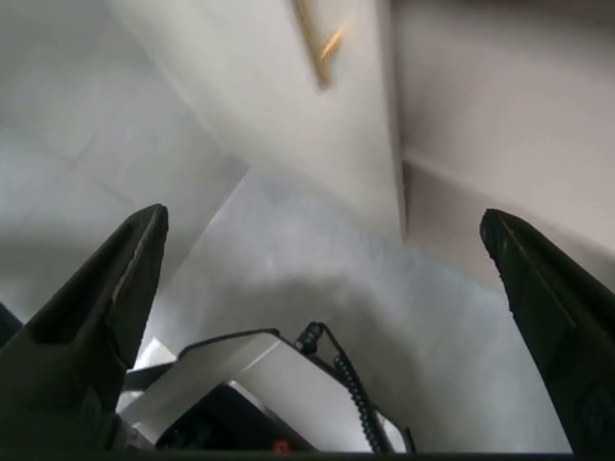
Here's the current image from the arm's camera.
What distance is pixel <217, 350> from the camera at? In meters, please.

Approx. 0.820 m

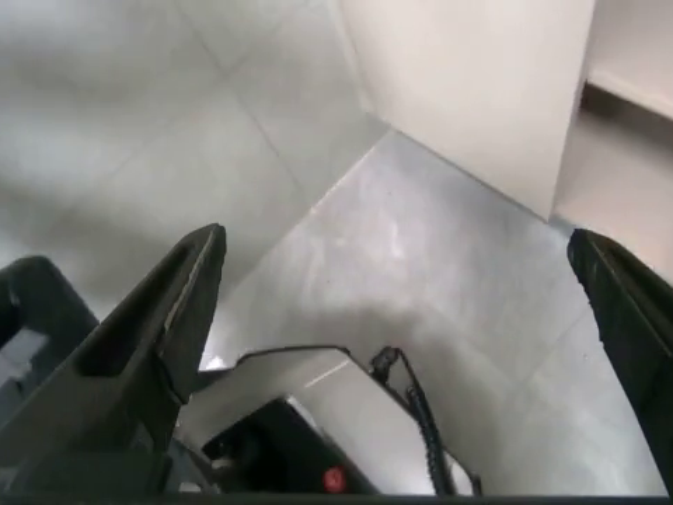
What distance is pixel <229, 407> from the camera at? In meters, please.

Approx. 0.810 m

